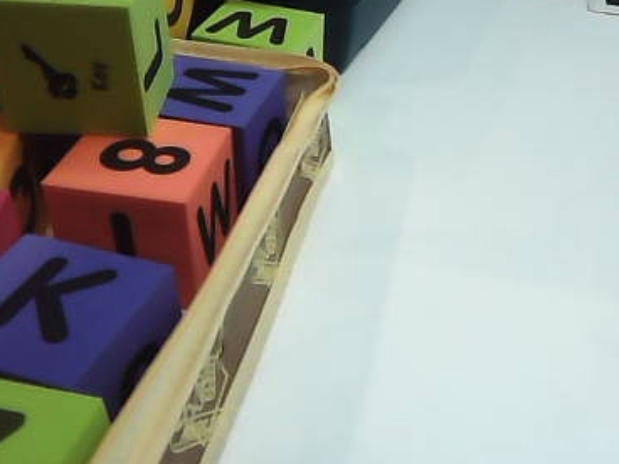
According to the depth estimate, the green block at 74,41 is eleven inches from the camera.
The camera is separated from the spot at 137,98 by eleven inches.
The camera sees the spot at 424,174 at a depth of fifteen inches.
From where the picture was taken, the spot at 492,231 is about thirteen inches away.
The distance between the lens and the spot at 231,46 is fourteen inches.
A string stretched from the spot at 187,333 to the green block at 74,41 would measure five inches.
